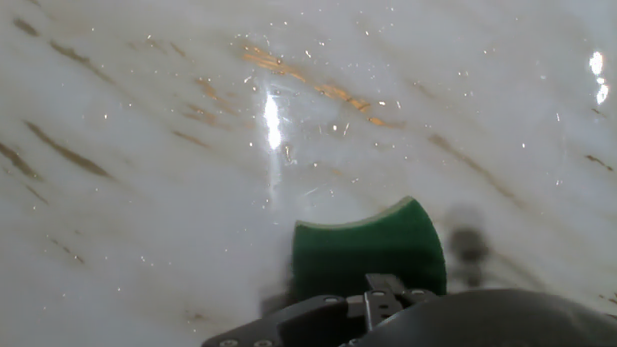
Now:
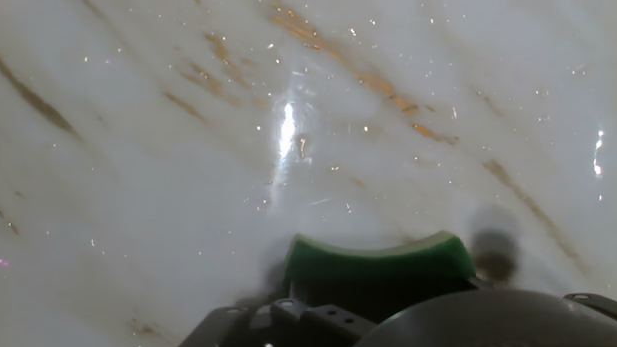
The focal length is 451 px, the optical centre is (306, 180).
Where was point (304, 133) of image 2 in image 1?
[287, 141]
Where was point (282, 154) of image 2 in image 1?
[273, 161]
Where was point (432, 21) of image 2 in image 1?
[367, 33]
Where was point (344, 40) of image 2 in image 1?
[302, 62]
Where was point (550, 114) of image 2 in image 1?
[473, 89]
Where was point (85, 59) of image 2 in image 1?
[104, 117]
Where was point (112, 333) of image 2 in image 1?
[171, 322]
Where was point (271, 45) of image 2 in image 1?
[247, 79]
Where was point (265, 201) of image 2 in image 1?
[267, 200]
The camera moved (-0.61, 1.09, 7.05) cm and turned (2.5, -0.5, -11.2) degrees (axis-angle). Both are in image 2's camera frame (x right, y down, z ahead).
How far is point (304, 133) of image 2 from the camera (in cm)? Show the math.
Same point in image 1: (287, 141)
Lens distortion: small
Corrected for the turn = (287, 141) rotated by (-2.5, 0.5, 11.2) degrees = (297, 158)
Shift in y = 158 − 133 = 25 px
Pixels from centre = 158 − 180 = -22 px
Depth = (focal length × move down − pixels from centre × move ahead) / shift = (451 × 1.09 − (-22) × 7.05) / 25 = (491.59 − (-155.1)) / 25 = 646.69 / 25 = 25.9 cm
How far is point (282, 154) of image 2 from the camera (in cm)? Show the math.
Same point in image 1: (273, 161)
Lens distortion: small
Corrected for the turn = (273, 161) rotated by (-2.5, 0.5, 11.2) degrees = (279, 175)
Shift in y = 175 − 154 = 21 px
Pixels from centre = 175 − 180 = -5 px
Depth = (focal length × move down − pixels from centre × move ahead) / shift = (451 × 1.09 − (-5) × 7.05) / 21 = (491.59 − (-35.25)) / 21 = 526.84 / 21 = 25.1 cm
